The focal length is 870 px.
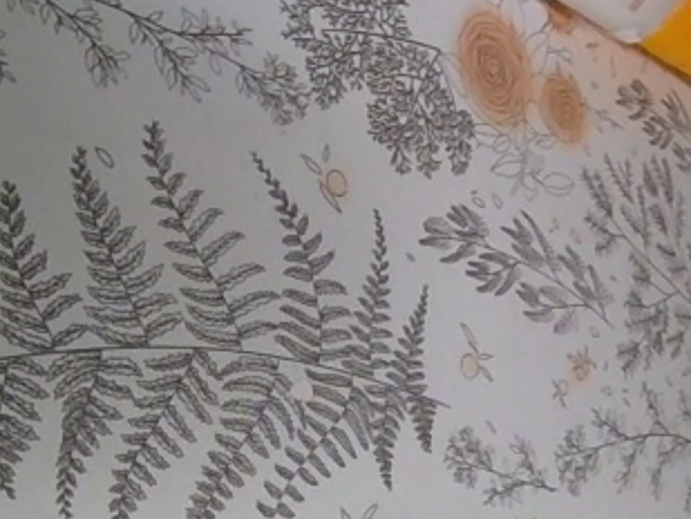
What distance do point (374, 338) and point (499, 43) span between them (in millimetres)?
124

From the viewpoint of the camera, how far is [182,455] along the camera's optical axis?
0.199 metres

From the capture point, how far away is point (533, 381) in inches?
11.50

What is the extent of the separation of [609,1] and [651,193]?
0.104 meters

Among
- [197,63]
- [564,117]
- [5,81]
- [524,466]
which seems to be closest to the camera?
[5,81]

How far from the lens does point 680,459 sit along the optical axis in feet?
1.171

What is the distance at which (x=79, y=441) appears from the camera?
18.3cm

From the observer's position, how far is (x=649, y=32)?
0.312 metres

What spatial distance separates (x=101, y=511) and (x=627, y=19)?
236 millimetres

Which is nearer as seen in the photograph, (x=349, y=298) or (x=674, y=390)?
(x=349, y=298)

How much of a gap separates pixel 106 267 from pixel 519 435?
15.2 cm

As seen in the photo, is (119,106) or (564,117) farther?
(564,117)

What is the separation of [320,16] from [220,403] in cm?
11.1

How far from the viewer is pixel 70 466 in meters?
0.181

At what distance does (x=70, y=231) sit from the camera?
0.619 feet

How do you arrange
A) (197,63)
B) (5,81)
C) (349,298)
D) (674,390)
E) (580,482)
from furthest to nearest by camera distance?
(674,390) > (580,482) > (349,298) > (197,63) > (5,81)

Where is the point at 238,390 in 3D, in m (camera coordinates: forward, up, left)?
(0.211, -0.032, 0.025)

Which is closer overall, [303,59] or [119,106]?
[119,106]

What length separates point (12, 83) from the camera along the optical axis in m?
0.186

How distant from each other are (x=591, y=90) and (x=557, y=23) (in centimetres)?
3.1

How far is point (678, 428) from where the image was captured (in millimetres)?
359

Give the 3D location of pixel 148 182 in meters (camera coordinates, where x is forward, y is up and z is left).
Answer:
(0.203, 0.017, 0.044)

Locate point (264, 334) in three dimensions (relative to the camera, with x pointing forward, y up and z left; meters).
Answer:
(0.219, -0.019, 0.020)
